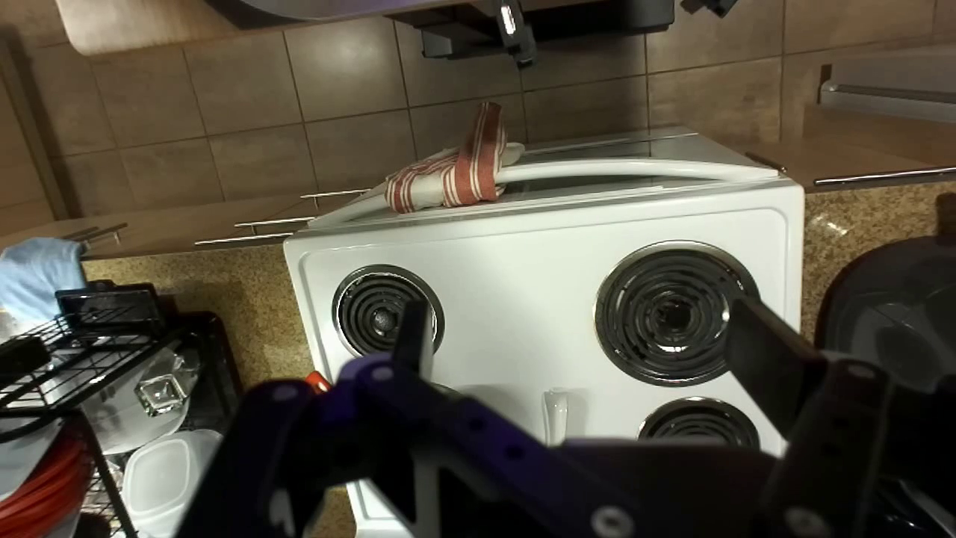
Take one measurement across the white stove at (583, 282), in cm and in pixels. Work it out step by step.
True size ≈ 74.6 cm
Endpoints: (290, 268), (799, 294)
Apparent size = √((799 − 290)² + (294 − 268)²) = 510 px
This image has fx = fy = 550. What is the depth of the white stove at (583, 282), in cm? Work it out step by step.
Distance = focal length × true size / apparent size = 550 × 74.6 / 510 = 80.5 cm
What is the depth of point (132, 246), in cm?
103.8
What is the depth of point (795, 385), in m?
0.127
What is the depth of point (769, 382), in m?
0.138
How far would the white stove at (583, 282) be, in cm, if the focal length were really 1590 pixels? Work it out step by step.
Distance = focal length × true size / apparent size = 1590 × 74.6 / 510 = 232.6 cm
